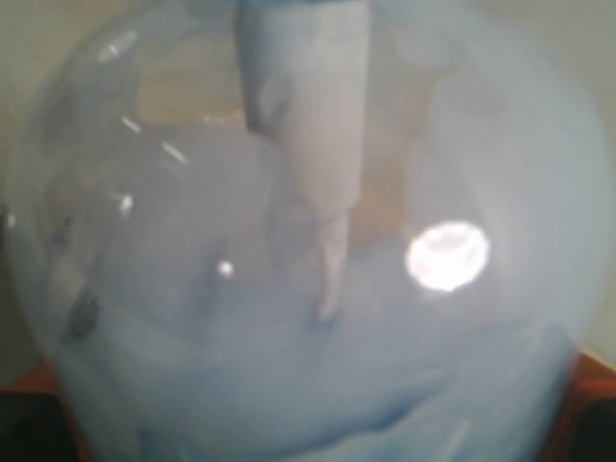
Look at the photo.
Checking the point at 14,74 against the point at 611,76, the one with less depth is the point at 611,76.
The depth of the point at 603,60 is thirty-two centimetres.
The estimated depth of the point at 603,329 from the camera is thirty-six centimetres.
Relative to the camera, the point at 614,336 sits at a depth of thirty-six centimetres.
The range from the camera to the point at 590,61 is thirty-three centimetres.
